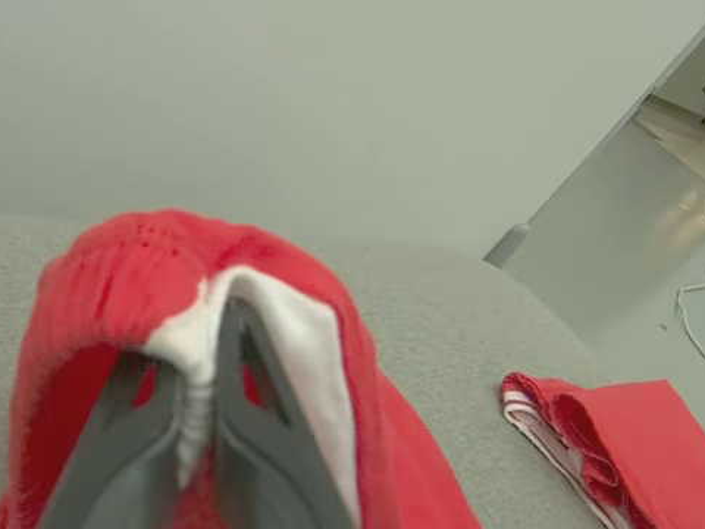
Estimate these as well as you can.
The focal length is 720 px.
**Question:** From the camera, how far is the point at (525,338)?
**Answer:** 577 millimetres

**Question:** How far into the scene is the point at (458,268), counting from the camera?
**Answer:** 635 millimetres

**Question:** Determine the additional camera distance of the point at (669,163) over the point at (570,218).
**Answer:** 1557 millimetres

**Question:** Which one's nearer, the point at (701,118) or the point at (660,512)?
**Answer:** the point at (660,512)

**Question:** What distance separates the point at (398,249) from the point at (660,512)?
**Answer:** 268 millimetres

